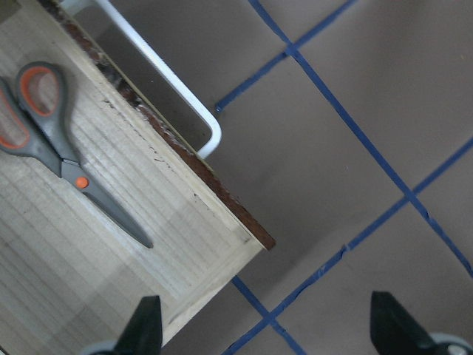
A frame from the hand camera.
1. Where is the scissors relative to my fingertips, in my own frame? Tell me briefly.
18.8 cm to the left, 8.4 cm up and 14.1 cm forward in the hand's frame.
